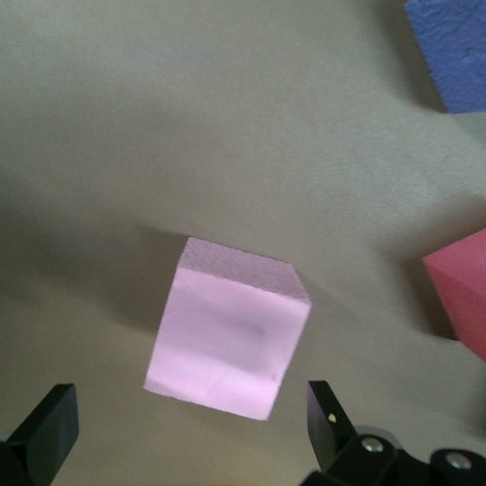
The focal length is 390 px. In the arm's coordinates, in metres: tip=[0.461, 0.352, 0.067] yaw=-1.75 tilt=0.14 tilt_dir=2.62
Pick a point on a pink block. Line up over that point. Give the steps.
Pink block: pixel (229, 341)
Going straight down, the gripper lands at: (195, 373)
Gap right in the picture ≈ 0.016 m
Gap up in the picture ≈ 0.015 m
Picture right, in the arm's axes = (cos(yaw), sin(yaw)) = (cos(-1.75), sin(-1.75)) = (-0.178, -0.984)
Picture up, in the arm's axes = (-sin(yaw), cos(yaw)) = (0.984, -0.178)
Move = gap right × picture right + gap up × picture up = 0.016 × (-0.178, -0.984) + 0.015 × (0.984, -0.178) = (0.012, -0.018) m
Goal = tip + move = (0.461, 0.352) + (0.012, -0.018) = (0.473, 0.334) m
Length of the move = √(0.012² + (-0.018)²) = 0.022 m
Lined up already (within 0.02 m)? 0.022 ≥ 0.02, so no
